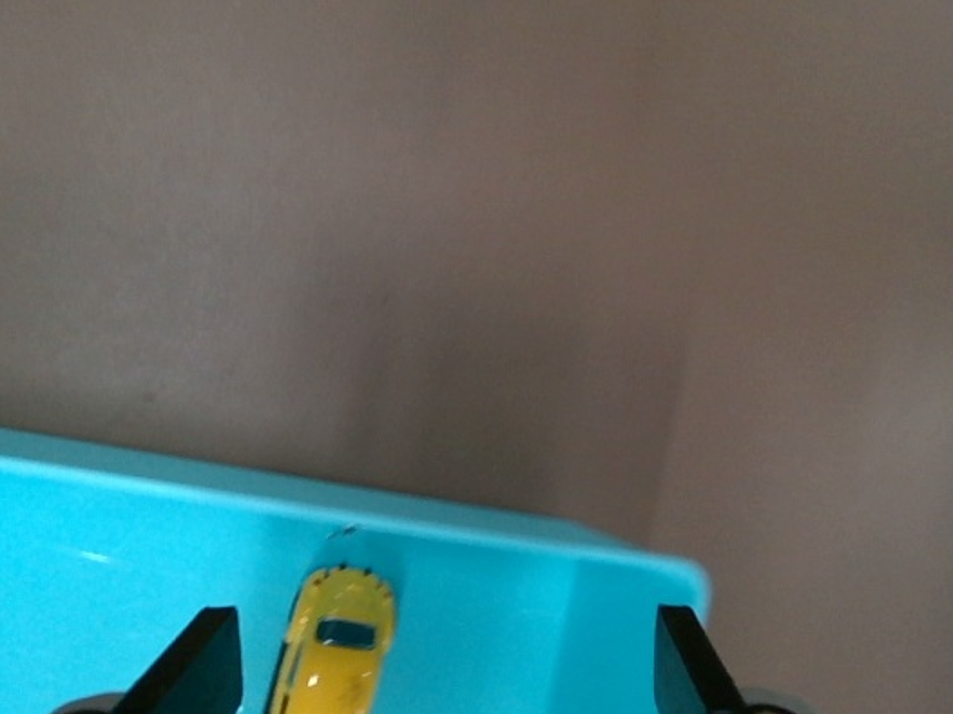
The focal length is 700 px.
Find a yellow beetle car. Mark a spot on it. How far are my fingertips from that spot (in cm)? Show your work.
Where the fingertips would meet: pixel (449, 619), depth ≈ 16.4 cm
Yellow beetle car: pixel (339, 631), depth ≈ 28.0 cm
Ahead = object depth − fingertip depth = 28.0 − 16.4 = 11.6 cm
Right of the fingertips ≈ -5.1 cm
Down from the fingertips ≈ 4.9 cm
Distance = √(ahead² + right² + down²) = √(11.6² + (-5.1)² + 4.9²) = 13.6 cm
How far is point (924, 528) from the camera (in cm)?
40.7
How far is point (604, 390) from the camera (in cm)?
35.0
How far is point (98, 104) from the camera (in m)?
0.284
